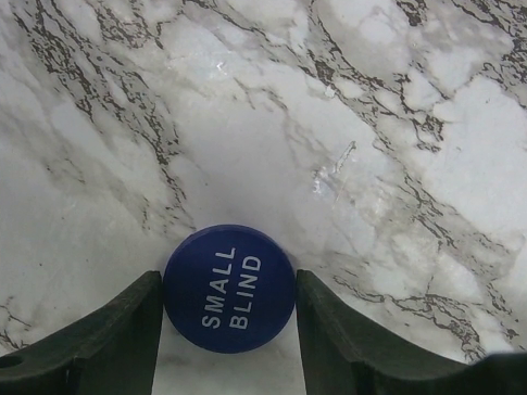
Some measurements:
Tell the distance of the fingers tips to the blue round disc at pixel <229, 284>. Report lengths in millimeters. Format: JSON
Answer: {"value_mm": 2}
